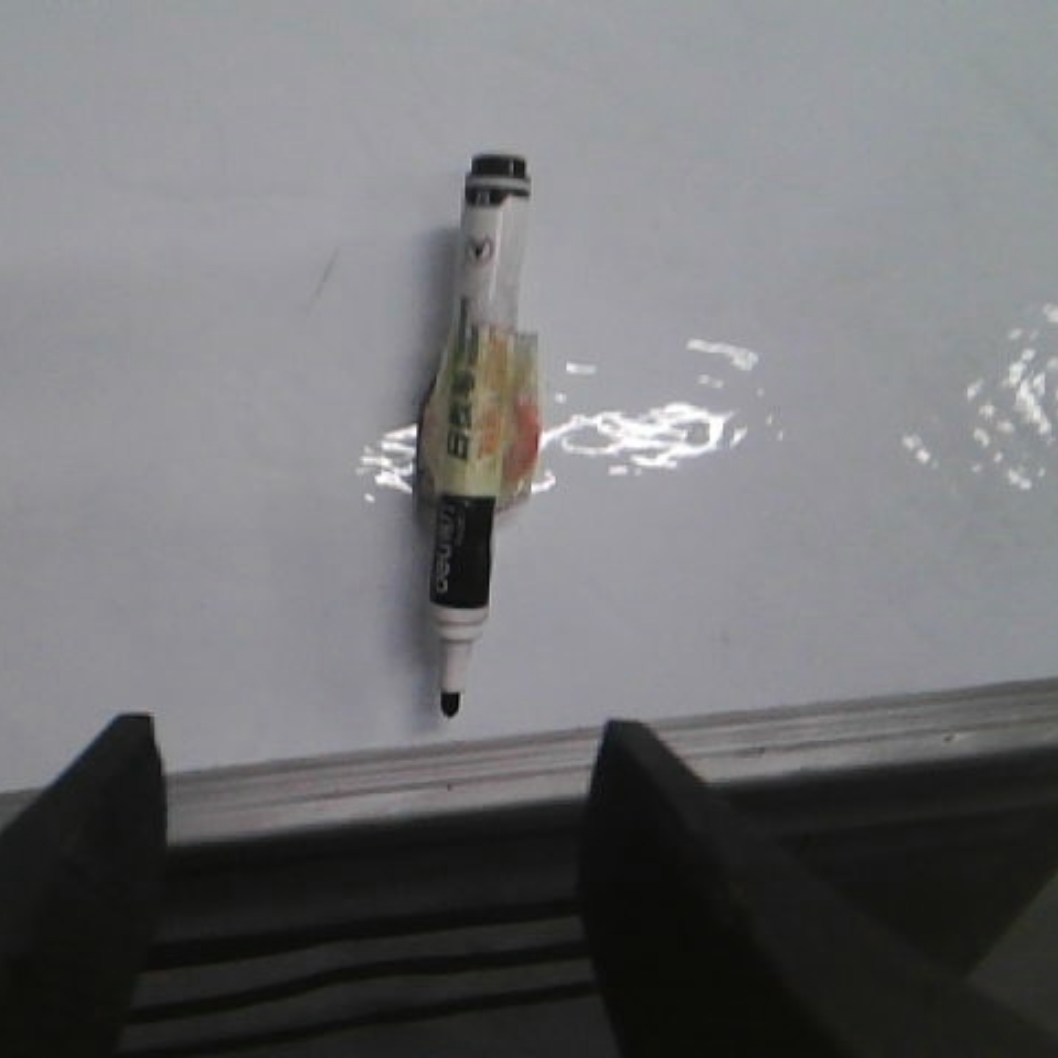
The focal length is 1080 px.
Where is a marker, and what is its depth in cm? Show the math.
Position in the image: (497, 186)
Edge pixels: (440, 699), (494, 155)
Apparent span = √((494 - 440)² + (699 - 155)²) = 547 px
Actual span ≈ 12.8 cm
Distance = focal length × actual span / apparent span = 1080 × 12.8 / 547 = 25.3 cm
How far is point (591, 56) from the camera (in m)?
0.271
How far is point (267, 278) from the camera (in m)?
0.270
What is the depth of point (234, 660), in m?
0.280
